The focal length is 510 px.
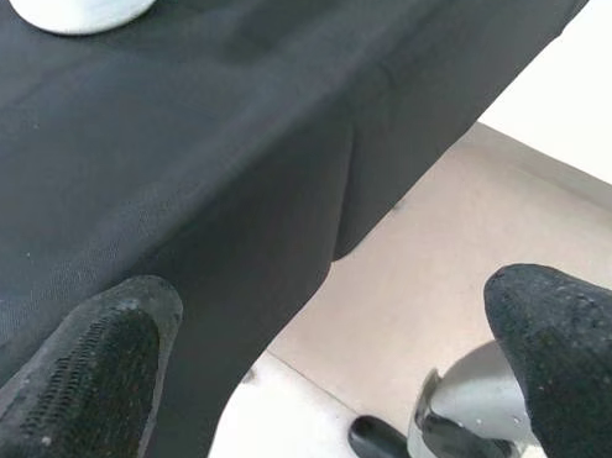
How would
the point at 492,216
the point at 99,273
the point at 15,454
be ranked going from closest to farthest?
the point at 15,454, the point at 99,273, the point at 492,216

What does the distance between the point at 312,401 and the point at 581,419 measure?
807 mm

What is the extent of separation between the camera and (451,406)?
1.519ft

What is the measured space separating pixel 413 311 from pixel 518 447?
442 mm

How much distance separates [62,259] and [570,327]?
12.4 cm

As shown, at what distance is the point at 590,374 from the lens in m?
0.070

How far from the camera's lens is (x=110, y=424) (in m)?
0.067

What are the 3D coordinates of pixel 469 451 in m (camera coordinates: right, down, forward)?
(0.154, 0.211, 0.475)

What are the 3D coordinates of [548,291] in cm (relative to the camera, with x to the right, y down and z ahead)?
(4.0, 1.0, 8.4)

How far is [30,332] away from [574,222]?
1.042 meters

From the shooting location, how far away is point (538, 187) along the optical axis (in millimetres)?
1025

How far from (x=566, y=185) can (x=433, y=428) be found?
0.764 m

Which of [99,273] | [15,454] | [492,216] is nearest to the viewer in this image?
[15,454]

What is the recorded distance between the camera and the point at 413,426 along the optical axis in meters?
0.561

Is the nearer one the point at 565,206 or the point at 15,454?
the point at 15,454

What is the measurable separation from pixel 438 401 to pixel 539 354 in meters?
0.436

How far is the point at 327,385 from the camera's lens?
849 millimetres

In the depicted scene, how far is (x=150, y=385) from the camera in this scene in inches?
3.09

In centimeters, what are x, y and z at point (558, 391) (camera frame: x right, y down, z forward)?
(3.8, 2.5, 7.7)

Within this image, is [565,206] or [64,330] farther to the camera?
[565,206]

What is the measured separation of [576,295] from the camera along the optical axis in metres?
0.077

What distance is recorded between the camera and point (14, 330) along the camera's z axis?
12.7 centimetres
